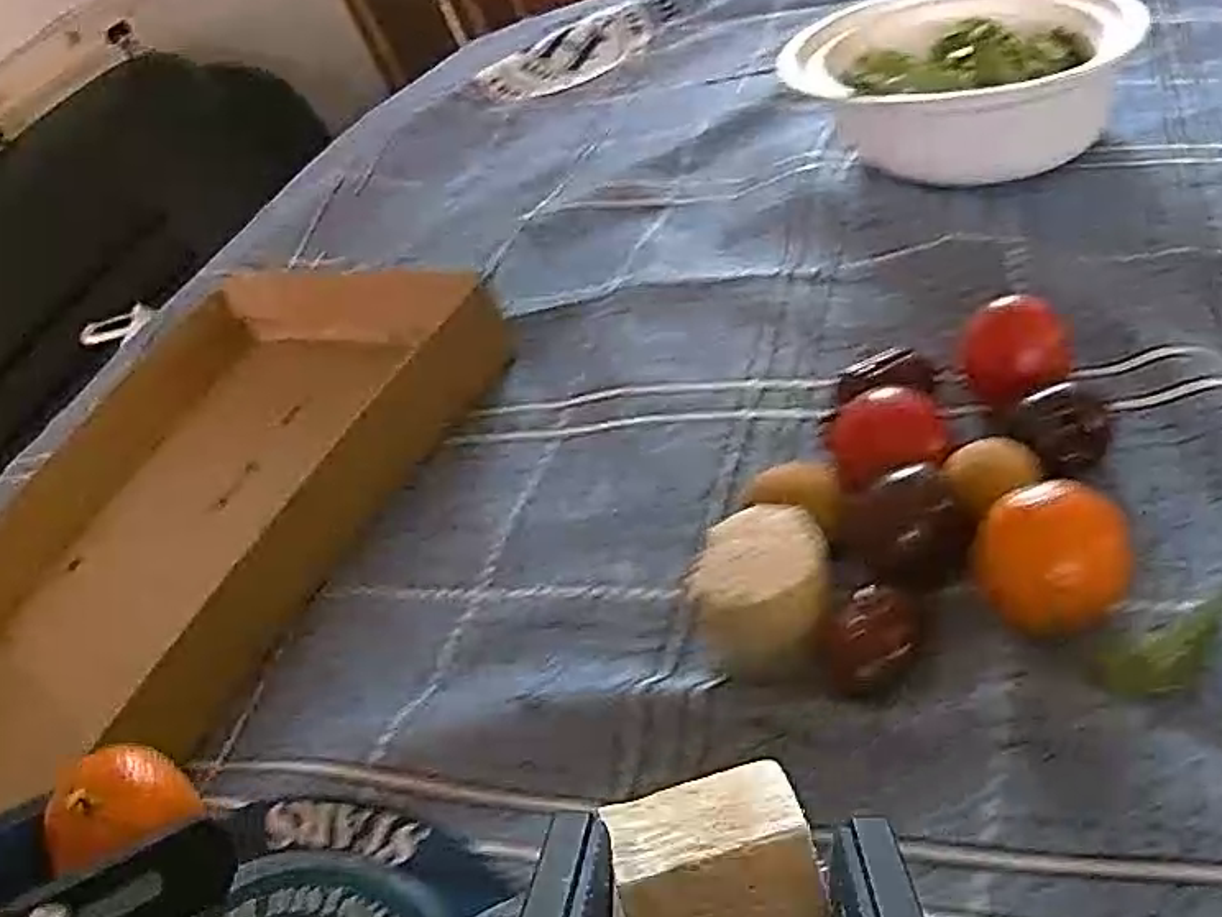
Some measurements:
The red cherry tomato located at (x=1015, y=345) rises 2.7 cm from the table.
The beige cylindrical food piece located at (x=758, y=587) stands 2.8 cm high.
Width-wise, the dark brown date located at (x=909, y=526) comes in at 2.8 cm.
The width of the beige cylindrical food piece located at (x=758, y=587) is 3.2 cm.
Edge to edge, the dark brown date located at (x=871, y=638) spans 2.4 cm.
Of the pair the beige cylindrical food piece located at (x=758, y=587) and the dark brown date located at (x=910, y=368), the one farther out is the dark brown date.
